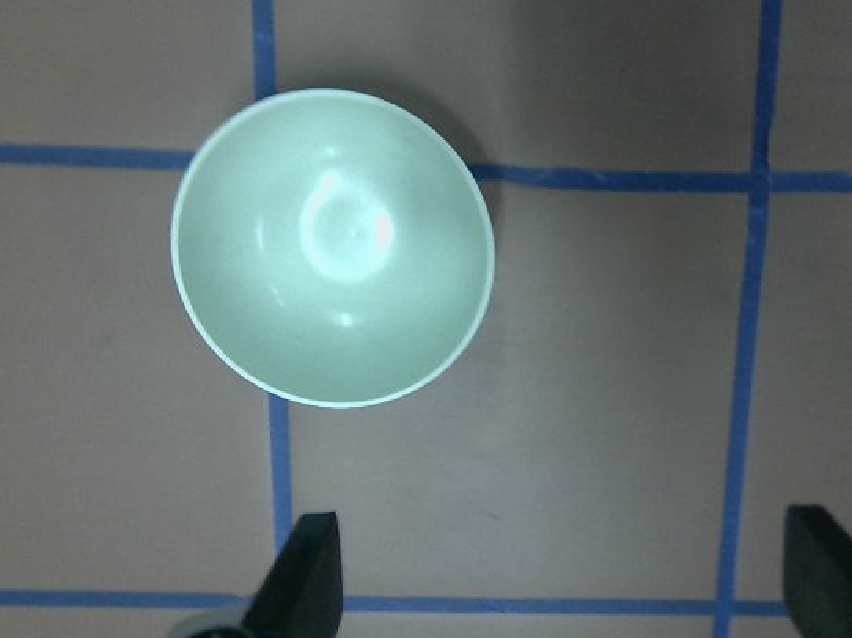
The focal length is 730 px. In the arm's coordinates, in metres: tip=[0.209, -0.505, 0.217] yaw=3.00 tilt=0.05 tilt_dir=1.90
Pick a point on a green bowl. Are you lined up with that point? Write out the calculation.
Green bowl: pixel (334, 230)
Going straight down, the gripper lands at: (517, 309)
Offset right in the picture ≈ -0.089 m
Offset up in the picture ≈ 0.044 m
Picture right, in the arm's axes = (cos(yaw), sin(yaw)) = (cos(3.00), sin(3.00)) = (-0.990, 0.141)
Picture up, in the arm's axes = (-sin(yaw), cos(yaw)) = (-0.141, -0.990)
Move = offset right * picture right + offset up * picture up = -0.089 * (-0.990, 0.141) + 0.044 * (-0.141, -0.990) = (0.082, -0.056) m
Goal = tip + move = (0.209, -0.505) + (0.082, -0.056) = (0.291, -0.561) m
Length of the move = sqrt(0.082^2 + (-0.056)^2) = 0.099 m
Lined up (within 0.02 m)? 0.099 >= 0.02, so no
